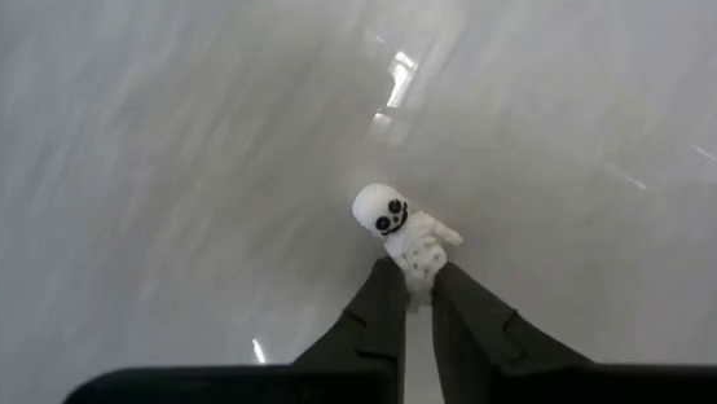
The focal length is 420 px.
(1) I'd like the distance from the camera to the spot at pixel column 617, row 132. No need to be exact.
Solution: The spot at pixel column 617, row 132 sits about 11cm away.
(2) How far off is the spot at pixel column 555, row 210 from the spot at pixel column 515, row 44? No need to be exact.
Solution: The distance is about 4cm.
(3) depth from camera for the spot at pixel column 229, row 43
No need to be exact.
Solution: It's roughly 9cm from the lens.
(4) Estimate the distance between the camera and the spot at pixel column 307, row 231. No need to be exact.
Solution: I'd estimate 10cm.
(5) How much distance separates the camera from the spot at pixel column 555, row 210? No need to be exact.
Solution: About 11cm.
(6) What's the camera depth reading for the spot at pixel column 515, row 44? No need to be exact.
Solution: Maybe 10cm.
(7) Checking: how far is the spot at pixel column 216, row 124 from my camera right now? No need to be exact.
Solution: 9cm from the camera.
